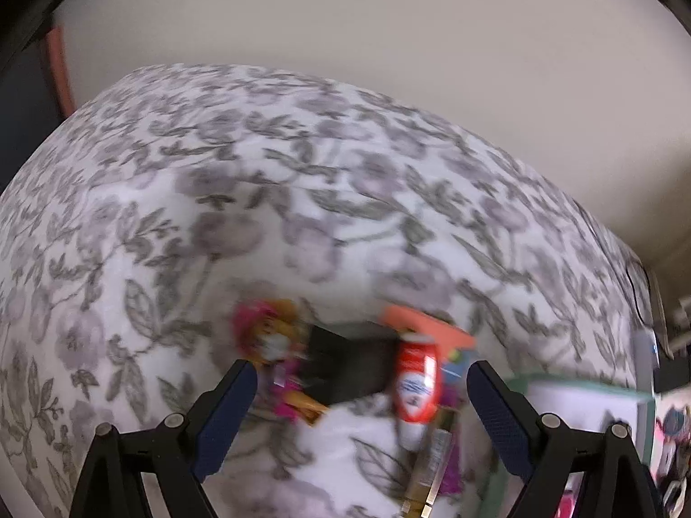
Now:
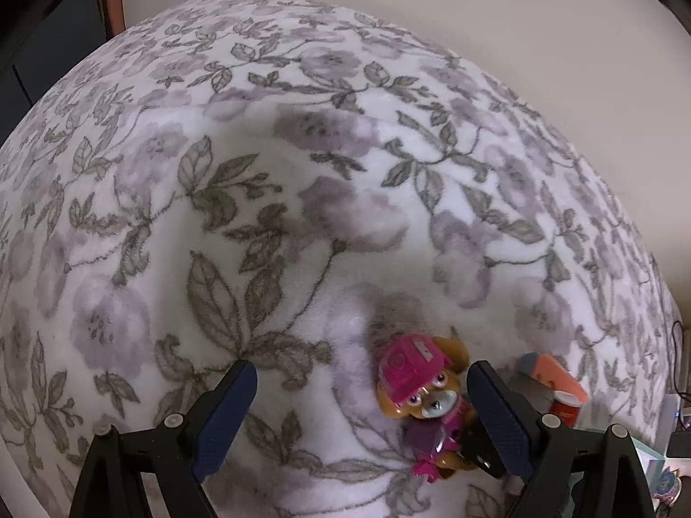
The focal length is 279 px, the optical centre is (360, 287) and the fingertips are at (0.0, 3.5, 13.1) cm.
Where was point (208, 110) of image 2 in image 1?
[132, 182]
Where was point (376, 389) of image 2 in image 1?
[240, 349]
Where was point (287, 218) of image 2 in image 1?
[181, 246]
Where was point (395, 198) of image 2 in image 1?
[255, 214]
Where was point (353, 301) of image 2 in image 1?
[224, 291]
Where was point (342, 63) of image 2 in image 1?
[227, 120]
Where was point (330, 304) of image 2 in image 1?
[209, 296]
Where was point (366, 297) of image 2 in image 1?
[233, 287]
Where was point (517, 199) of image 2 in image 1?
[372, 186]
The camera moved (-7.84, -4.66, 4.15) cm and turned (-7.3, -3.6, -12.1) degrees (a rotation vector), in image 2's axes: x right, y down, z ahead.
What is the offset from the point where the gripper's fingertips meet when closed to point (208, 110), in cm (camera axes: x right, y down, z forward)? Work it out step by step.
Match in image 1: (132, 182)
Lens distortion: too large to triangulate
Depth ≈ 15.0 cm
Right of the camera ≈ -11.0 cm
Down from the camera ≈ -12.9 cm
From the fingertips = (right, down, depth) - fingertips = (-11.0, -12.9, 15.0) - (0.0, 3.5, 13.1) = (-11.0, -16.4, 1.9) cm
Between the fingers? no
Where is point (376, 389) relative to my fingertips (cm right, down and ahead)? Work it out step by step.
Match in image 1: (240, 349)
Lens distortion: too large to triangulate
Depth ≈ 13.3 cm
Right of the camera ≈ 0.8 cm
Down from the camera ≈ 5.1 cm
From the fingertips = (right, down, depth) - fingertips = (0.8, 5.1, 13.3) - (0.0, 3.5, 13.1) = (0.8, 1.6, 0.2) cm
Between the fingers? maybe
